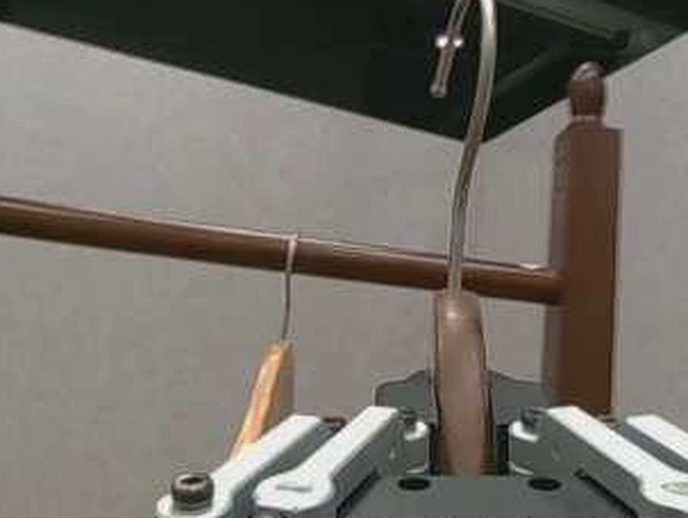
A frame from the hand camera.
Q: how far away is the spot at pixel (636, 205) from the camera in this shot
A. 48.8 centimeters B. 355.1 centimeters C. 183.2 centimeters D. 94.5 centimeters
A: C. 183.2 centimeters
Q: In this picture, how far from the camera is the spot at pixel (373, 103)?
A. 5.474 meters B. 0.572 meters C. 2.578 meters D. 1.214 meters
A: A. 5.474 meters
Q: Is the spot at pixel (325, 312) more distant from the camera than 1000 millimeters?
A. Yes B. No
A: A. Yes
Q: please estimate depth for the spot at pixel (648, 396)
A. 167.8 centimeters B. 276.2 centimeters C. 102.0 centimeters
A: A. 167.8 centimeters
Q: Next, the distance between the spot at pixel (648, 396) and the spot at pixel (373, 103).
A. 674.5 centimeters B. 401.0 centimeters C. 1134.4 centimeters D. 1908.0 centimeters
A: B. 401.0 centimeters
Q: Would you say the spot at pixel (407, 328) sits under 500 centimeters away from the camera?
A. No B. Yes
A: B. Yes
